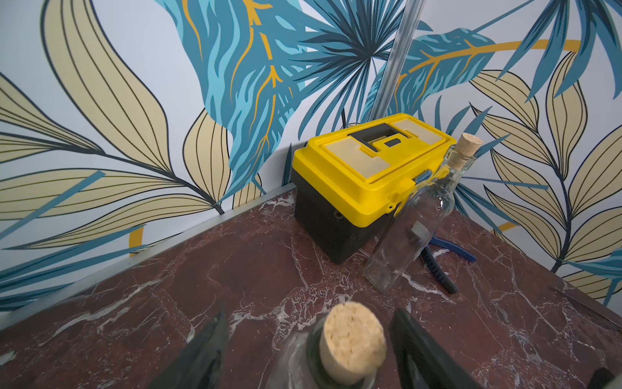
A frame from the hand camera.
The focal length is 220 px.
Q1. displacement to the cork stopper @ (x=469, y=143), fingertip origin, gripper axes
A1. To get to the cork stopper @ (x=469, y=143): 0.174 metres right, 0.027 metres up and 0.172 metres forward.

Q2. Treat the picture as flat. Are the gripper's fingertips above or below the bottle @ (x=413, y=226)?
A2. In the picture, the gripper's fingertips are below the bottle @ (x=413, y=226).

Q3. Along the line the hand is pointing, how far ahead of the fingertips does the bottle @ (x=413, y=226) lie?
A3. Something like 0.186 metres.

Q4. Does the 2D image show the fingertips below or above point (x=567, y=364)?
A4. The fingertips appear above point (x=567, y=364) in the 2D image.

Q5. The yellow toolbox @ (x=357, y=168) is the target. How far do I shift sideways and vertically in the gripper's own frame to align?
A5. The in-plane displacement from the gripper axis to the yellow toolbox @ (x=357, y=168) amounts to 0.073 metres right and 0.031 metres down.

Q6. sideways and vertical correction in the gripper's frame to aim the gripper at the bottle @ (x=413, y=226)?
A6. Aligning the claw with the bottle @ (x=413, y=226) in the gripper's own frame takes 0.142 metres right and 0.084 metres down.

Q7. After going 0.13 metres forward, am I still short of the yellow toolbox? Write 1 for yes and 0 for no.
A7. 1

